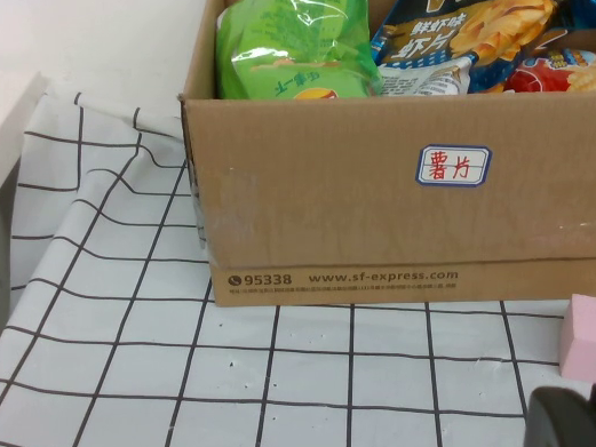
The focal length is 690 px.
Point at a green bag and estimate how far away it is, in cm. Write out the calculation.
Position in the image: (295, 38)
Opposite edges: (217, 40), (368, 36)
Span in the image = sqrt((368 - 217)^2 + (40 - 36)^2) = 151 px
True span ≈ 10.5 cm
Depth = focal length * true span / span in the image = 690 * 10.5 / 151 = 48.0 cm
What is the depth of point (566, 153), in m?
0.363
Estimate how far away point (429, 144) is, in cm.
35.5
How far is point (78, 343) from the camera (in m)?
0.417
